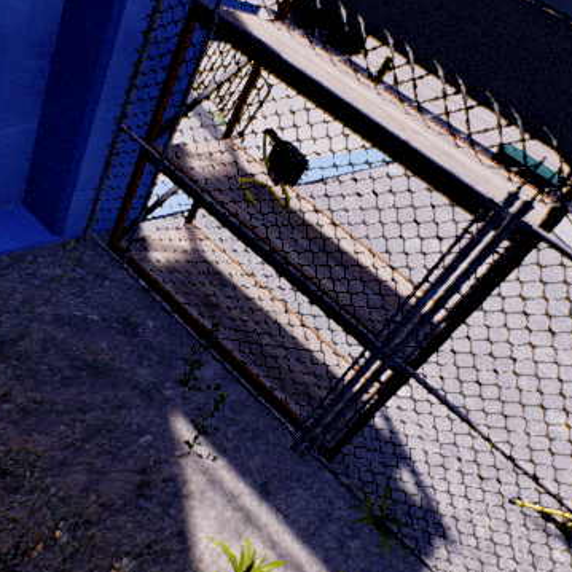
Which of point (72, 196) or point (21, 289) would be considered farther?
point (72, 196)

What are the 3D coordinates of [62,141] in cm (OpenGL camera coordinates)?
(-169, 109, -370)

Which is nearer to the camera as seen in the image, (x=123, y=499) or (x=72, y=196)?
(x=123, y=499)

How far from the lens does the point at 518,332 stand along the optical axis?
7.21 m

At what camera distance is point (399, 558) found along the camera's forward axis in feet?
11.3

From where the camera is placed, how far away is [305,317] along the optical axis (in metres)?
5.02

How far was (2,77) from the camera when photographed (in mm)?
3313

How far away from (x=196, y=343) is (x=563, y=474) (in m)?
3.76

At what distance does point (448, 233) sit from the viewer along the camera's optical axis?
9016 mm

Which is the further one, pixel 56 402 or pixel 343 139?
pixel 343 139

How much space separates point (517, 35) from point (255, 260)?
44.7 ft

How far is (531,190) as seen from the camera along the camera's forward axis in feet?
11.4

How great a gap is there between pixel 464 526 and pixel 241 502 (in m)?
1.85

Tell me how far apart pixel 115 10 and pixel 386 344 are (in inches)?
105

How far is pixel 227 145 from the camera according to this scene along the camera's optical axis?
453 centimetres

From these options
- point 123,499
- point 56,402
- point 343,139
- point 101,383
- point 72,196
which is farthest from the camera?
point 343,139

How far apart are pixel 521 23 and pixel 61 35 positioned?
596 inches

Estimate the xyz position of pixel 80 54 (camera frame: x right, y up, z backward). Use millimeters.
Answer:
(-1416, 1578, -3379)

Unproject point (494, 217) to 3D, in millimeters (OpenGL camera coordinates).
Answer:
(1001, 332, -2598)

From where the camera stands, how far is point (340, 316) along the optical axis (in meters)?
3.18

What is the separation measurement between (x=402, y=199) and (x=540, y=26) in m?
9.26

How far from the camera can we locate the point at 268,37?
3.42m

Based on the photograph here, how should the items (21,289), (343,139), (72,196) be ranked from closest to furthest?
(21,289) < (72,196) < (343,139)
